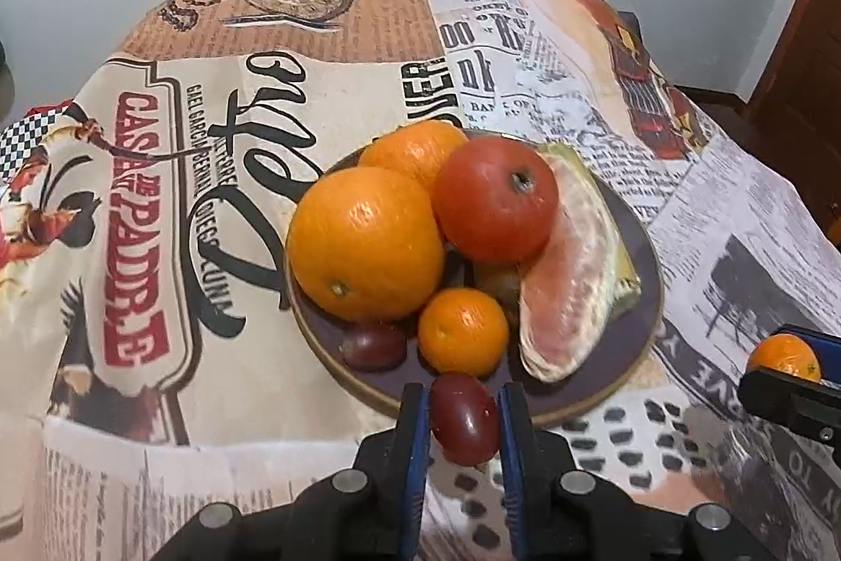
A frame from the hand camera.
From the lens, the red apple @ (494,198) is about 15.3 cm away.
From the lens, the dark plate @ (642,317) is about 20.9 cm away.
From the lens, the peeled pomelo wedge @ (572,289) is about 17.3 cm away.
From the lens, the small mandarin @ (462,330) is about 17.1 cm away.
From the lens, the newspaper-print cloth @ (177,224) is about 22.1 cm away.
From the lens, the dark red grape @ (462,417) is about 11.8 cm away.
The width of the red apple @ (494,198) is 4.8 cm.
